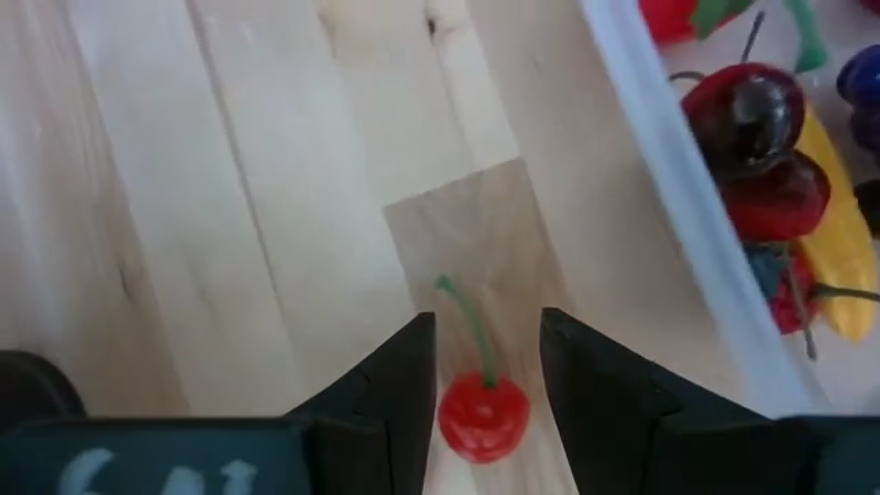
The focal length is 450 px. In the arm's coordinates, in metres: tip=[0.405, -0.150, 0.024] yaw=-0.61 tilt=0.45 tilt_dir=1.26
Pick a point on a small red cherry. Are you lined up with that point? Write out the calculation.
Small red cherry: pixel (481, 414)
Spot straight below the gripper: (491, 321)
Error right in the picture: about -0.002 m
Error up in the picture: about -0.023 m
Picture right, in the arm's axes = (cos(yaw), sin(yaw)) = (cos(-0.61), sin(-0.61)) = (0.820, -0.573)
Picture up, in the arm's axes = (-sin(yaw), cos(yaw)) = (0.573, 0.820)
Move = error right * picture right + error up * picture up = -0.002 * (0.820, -0.573) + (-0.023) * (0.573, 0.820) = (-0.015, -0.018) m
New position = tip + move = (0.405, -0.150) + (-0.015, -0.018) = (0.390, -0.168) m
Length of the move = sqrt((-0.015)^2 + (-0.018)^2) = 0.023 m
Lined up (within 0.02 m)? 0.023 >= 0.02, so no
